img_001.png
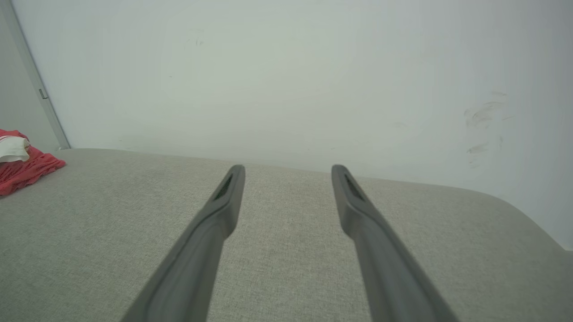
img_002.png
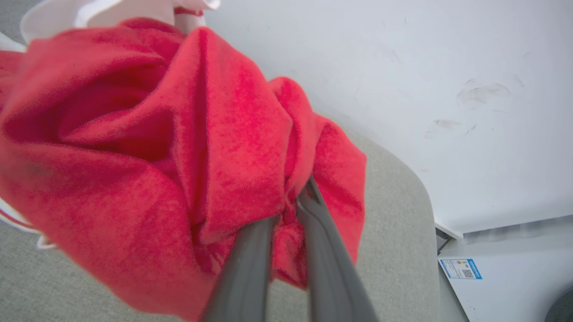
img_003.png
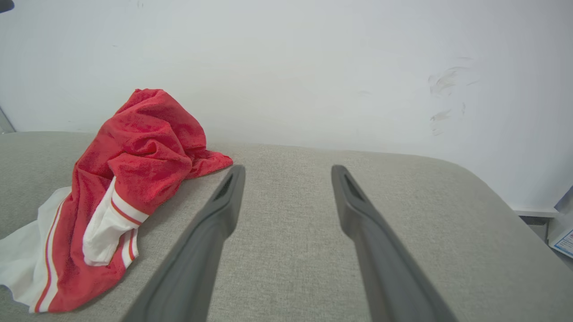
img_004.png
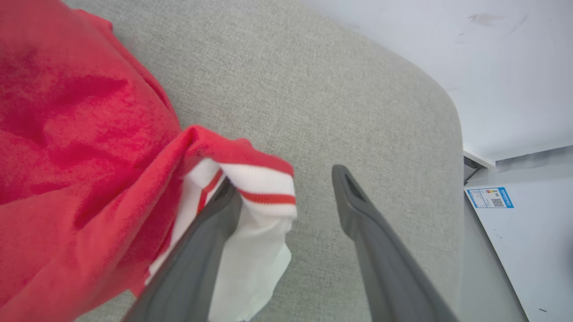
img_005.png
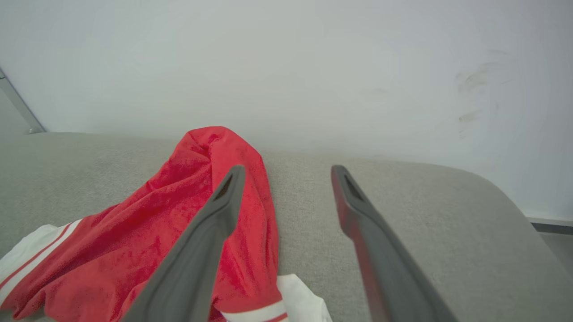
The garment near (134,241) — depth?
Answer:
About 24.9 cm
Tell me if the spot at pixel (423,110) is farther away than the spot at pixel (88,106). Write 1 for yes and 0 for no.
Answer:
0
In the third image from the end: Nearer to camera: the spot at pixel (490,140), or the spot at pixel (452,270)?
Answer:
The spot at pixel (452,270)
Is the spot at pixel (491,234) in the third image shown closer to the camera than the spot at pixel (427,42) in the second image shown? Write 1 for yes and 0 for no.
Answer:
1
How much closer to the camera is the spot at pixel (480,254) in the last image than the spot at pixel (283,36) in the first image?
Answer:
28.5 cm
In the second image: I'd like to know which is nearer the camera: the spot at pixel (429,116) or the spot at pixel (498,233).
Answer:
The spot at pixel (429,116)
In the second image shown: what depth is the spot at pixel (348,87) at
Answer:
About 49.0 cm
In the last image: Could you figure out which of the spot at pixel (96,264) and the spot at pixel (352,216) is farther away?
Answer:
The spot at pixel (96,264)
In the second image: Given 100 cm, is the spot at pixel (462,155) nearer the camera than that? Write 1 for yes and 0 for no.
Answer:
1
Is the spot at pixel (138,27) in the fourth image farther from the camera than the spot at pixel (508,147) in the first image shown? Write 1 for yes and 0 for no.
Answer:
0
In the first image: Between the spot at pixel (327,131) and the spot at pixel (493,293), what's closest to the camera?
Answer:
The spot at pixel (493,293)
